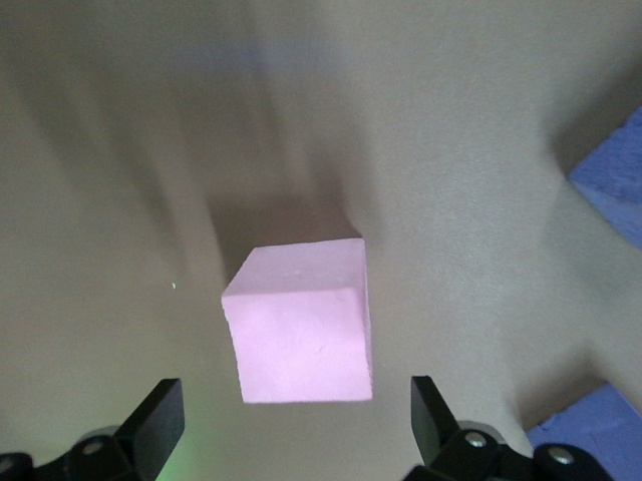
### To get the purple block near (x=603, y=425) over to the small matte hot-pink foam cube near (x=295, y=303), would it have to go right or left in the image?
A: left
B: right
A: left

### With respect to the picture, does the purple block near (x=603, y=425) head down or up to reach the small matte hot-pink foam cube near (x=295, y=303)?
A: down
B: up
B: up

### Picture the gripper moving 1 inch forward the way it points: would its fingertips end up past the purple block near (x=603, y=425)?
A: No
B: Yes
A: No

